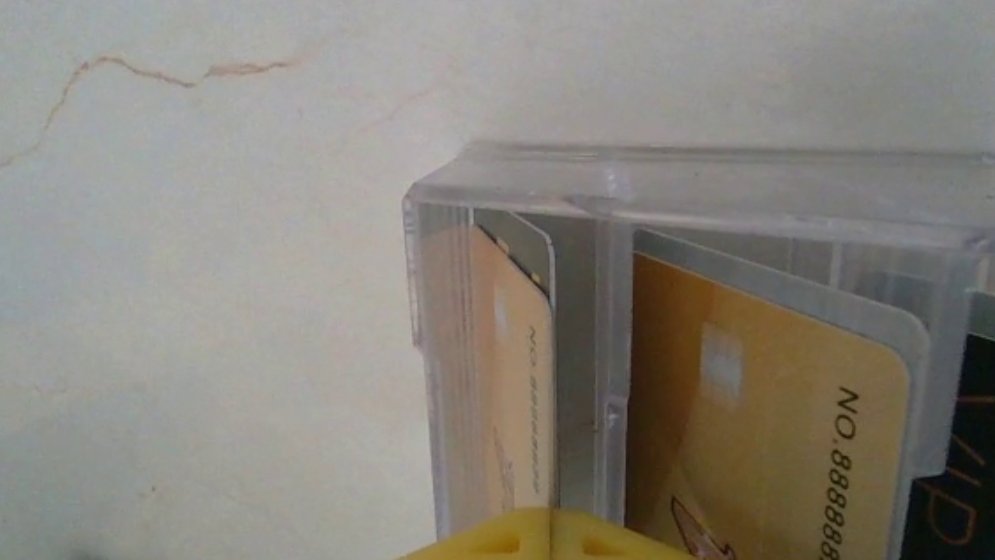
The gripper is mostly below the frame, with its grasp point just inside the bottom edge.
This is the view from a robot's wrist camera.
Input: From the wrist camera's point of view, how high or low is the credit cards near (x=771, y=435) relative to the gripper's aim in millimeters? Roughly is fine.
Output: That's 16 millimeters up, gripper frame.
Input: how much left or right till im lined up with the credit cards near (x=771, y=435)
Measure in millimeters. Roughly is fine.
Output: It's 28 millimeters right.
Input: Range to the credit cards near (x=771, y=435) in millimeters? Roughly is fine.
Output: 89 millimeters or so.
